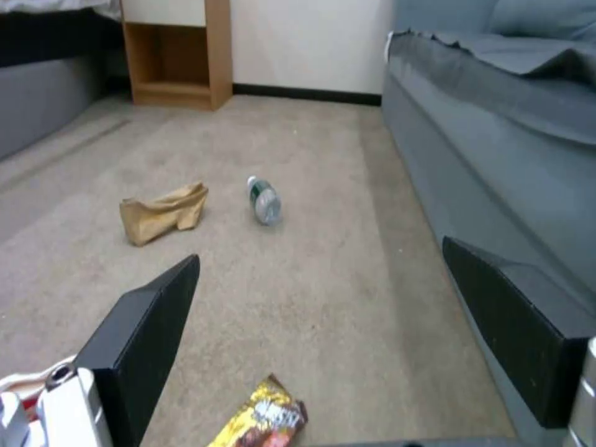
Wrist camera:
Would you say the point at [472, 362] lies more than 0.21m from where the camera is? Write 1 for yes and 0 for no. 1
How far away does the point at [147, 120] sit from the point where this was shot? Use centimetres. approximately 126.4cm
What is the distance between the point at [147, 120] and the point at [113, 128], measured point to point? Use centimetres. approximately 13.9cm
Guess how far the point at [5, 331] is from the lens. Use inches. approximately 17.5in
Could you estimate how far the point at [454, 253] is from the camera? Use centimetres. approximately 12.2cm
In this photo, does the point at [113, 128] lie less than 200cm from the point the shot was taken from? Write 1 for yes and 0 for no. 1
